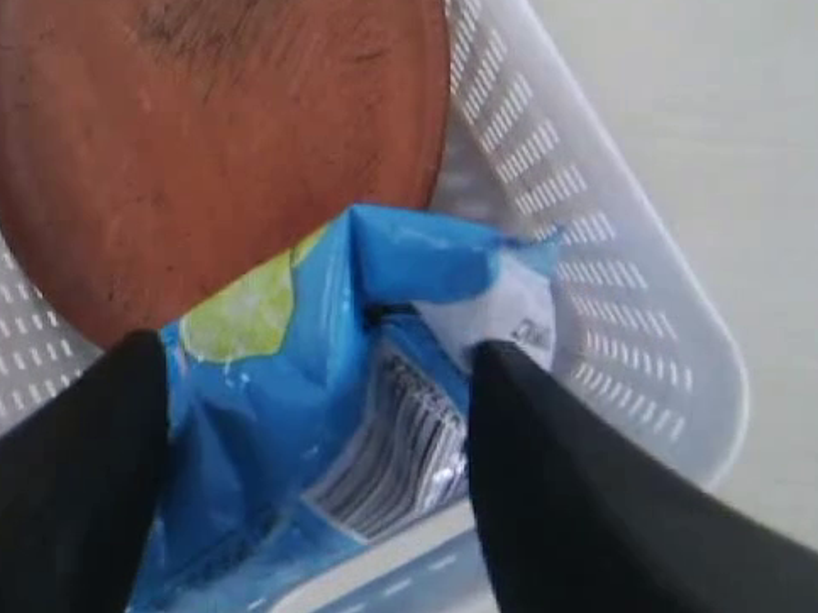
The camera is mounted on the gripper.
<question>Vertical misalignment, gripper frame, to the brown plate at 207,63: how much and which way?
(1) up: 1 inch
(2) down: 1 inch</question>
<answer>1</answer>
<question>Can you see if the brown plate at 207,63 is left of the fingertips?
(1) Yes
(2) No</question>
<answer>1</answer>
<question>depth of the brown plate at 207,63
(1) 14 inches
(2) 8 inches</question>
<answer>2</answer>
